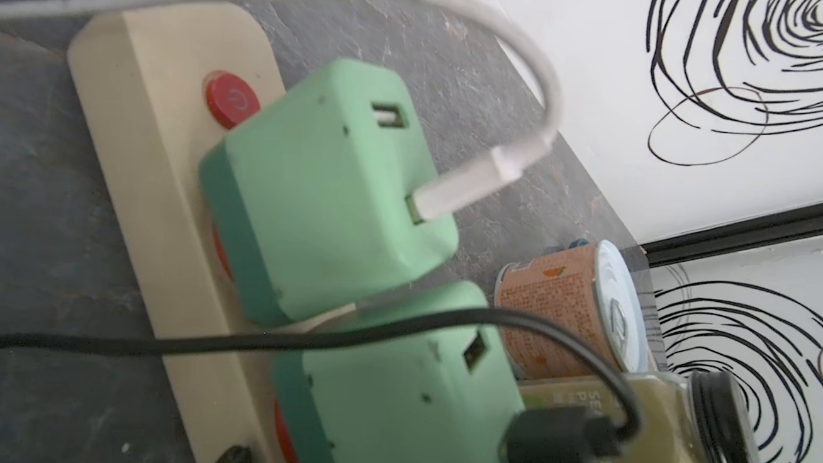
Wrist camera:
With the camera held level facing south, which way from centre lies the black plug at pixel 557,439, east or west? west
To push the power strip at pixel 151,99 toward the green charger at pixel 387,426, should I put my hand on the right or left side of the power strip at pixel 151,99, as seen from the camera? left
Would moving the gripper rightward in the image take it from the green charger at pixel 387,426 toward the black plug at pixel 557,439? yes
